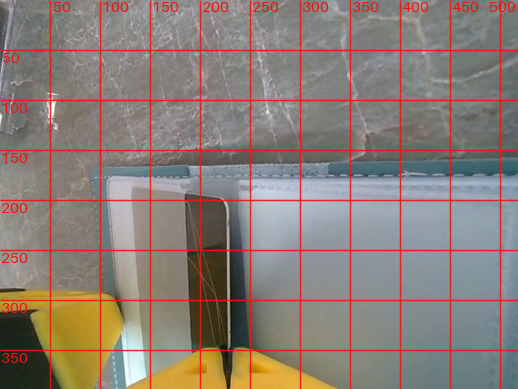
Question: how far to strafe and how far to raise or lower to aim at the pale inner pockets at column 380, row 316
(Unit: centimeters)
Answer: 3.0 centimeters right / 2.3 centimeters up.

